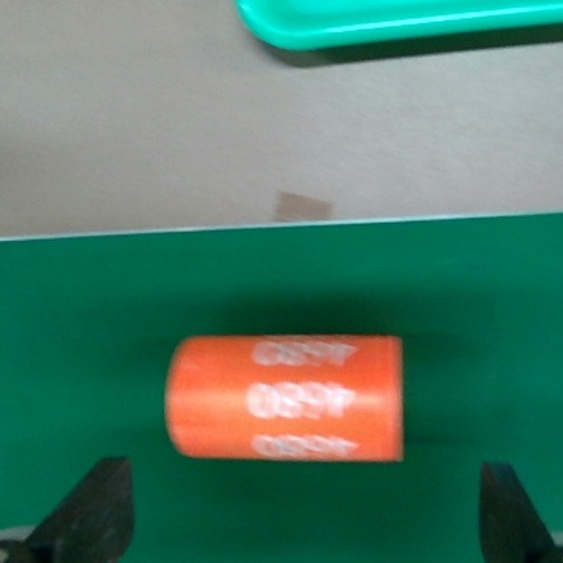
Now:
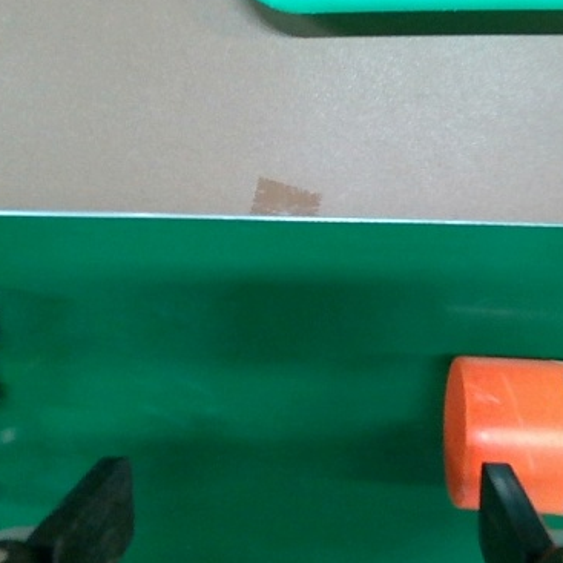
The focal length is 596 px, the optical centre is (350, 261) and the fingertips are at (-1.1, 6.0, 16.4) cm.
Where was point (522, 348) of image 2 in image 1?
[509, 327]
